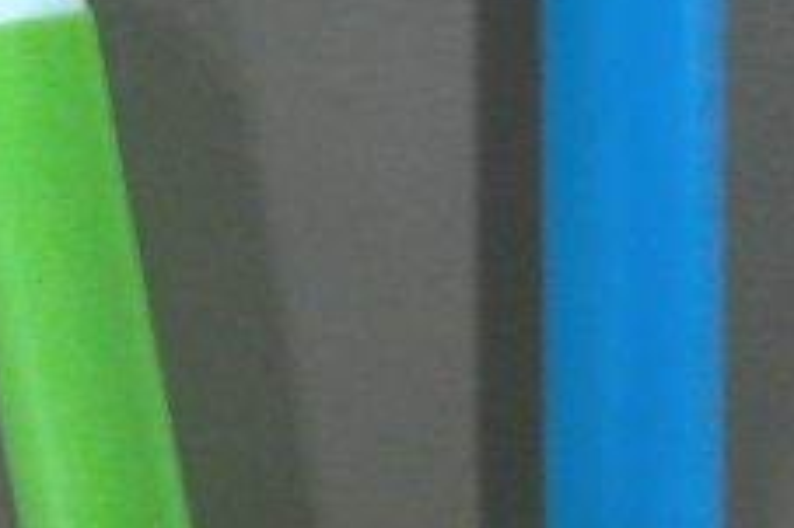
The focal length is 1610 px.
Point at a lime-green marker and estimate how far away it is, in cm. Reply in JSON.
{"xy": [5, 43], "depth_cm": 14.2}
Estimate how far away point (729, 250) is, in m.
0.159
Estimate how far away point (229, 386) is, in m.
0.159
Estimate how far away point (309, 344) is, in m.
0.159
